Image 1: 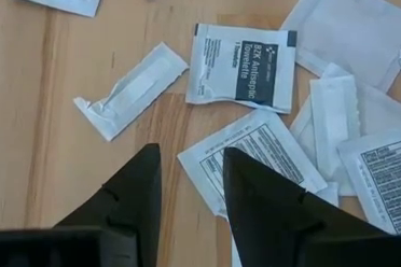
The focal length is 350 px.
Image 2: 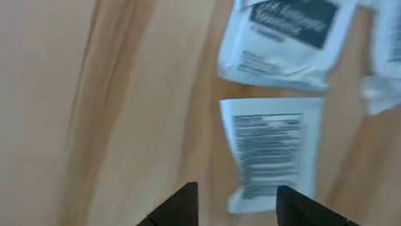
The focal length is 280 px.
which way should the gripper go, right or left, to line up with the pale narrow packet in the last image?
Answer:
right
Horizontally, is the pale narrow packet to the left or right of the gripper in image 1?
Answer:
left
